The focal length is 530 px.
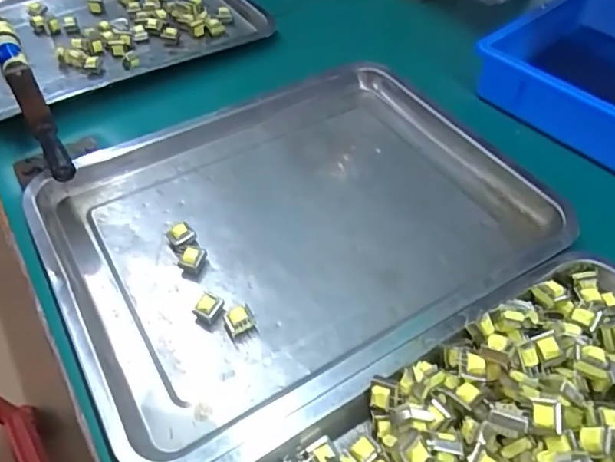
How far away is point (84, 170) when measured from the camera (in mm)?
460

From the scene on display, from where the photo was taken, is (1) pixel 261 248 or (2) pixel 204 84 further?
(2) pixel 204 84

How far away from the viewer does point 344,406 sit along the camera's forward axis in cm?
34.2

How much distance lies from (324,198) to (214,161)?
11.1cm

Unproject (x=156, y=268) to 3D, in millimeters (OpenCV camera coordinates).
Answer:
(-123, 30, 422)

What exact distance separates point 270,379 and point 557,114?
37.0 cm

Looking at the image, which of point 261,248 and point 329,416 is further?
point 261,248

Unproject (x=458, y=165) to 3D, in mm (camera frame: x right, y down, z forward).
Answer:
(140, -62, 504)

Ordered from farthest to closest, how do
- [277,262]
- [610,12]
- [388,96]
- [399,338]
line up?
[610,12], [388,96], [277,262], [399,338]

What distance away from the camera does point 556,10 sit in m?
0.593

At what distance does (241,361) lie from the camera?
378 millimetres

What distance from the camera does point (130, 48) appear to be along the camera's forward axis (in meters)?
0.597

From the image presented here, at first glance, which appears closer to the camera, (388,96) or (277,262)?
(277,262)

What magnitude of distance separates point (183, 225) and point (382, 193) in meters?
0.186

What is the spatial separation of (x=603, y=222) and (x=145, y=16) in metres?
0.569

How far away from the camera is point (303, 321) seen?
395 mm

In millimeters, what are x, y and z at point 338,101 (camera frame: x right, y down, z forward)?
(32, -137, 558)

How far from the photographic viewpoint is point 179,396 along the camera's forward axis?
0.356m

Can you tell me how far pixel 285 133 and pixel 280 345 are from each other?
23.2 centimetres

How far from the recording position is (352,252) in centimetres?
45.1

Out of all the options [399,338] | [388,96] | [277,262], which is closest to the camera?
[399,338]

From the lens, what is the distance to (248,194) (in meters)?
0.486

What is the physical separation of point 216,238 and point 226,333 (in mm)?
92
